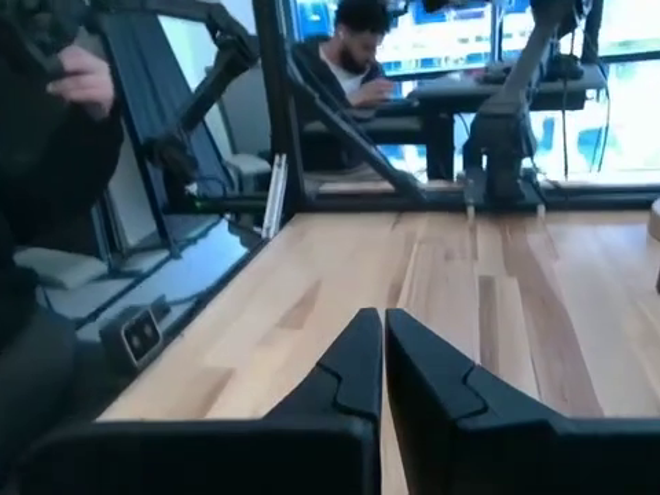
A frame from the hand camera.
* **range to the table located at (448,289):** 51.3 centimetres
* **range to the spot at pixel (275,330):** 47.7 centimetres
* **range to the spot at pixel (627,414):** 31.8 centimetres
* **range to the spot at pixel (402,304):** 49.3 centimetres
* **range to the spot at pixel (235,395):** 39.2 centimetres
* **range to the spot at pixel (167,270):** 266.4 centimetres
